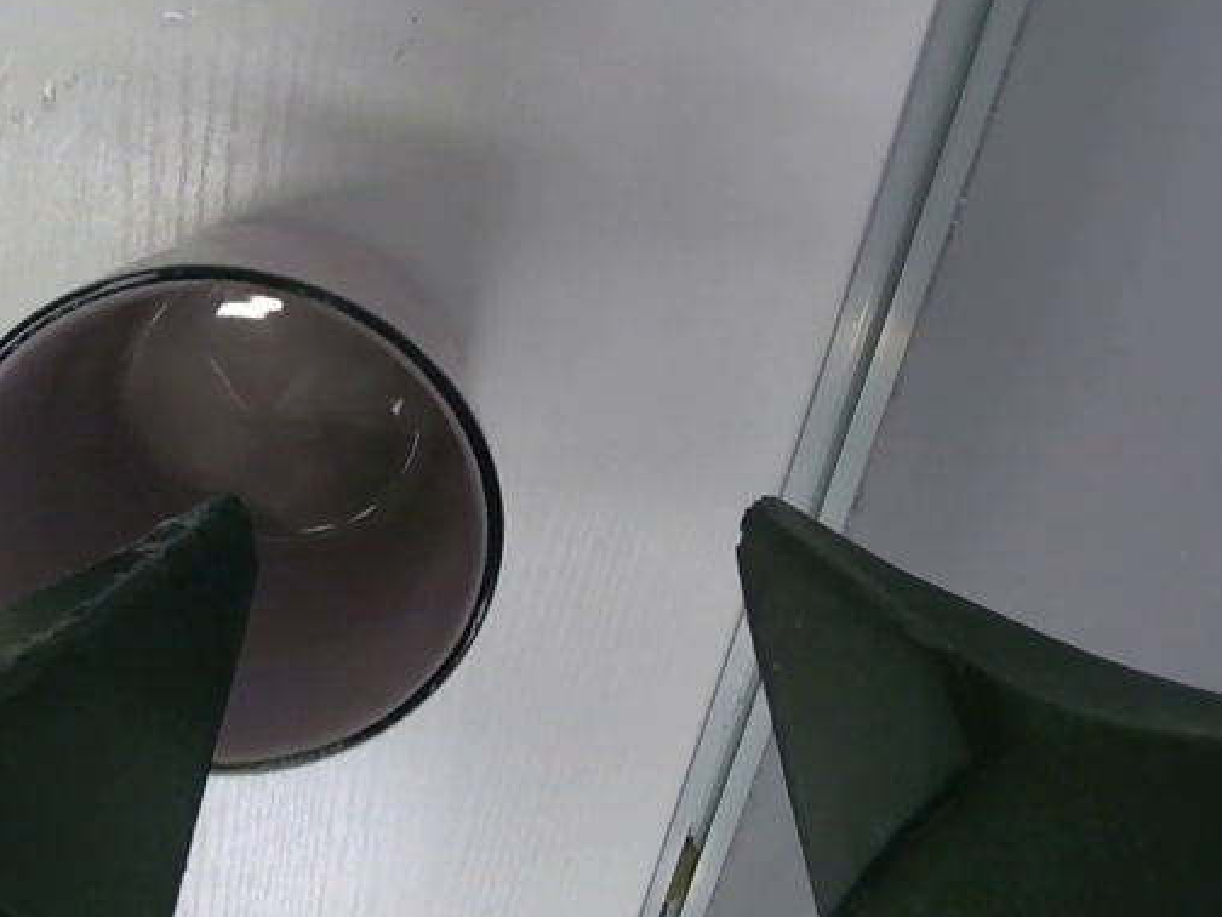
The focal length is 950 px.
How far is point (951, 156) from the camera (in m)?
0.224
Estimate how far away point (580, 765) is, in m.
0.268
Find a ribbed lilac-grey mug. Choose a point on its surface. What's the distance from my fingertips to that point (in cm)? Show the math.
Where the fingertips would meet: pixel (496, 514), depth ≈ 14.9 cm
Ribbed lilac-grey mug: pixel (263, 360), depth ≈ 22.2 cm
Forward = object depth − fingertip depth = 22.2 − 14.9 = 7.3 cm
Right of the fingertips ≈ -5.6 cm
Down from the fingertips ≈ -2.7 cm
Distance = √(forward² + right² + down²) = √(7.3² + (-5.6)² + (-2.7)²) = 9.6 cm
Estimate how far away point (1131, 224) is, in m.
0.190
